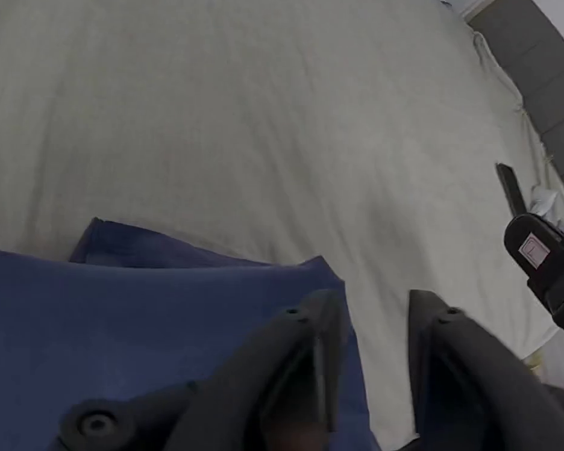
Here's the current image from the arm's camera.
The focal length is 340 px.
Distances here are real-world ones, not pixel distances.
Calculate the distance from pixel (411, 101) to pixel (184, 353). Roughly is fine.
20 in.

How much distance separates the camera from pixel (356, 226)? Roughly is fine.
13 in.

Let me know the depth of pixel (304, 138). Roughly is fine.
13 in.

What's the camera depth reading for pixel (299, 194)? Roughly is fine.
12 in.

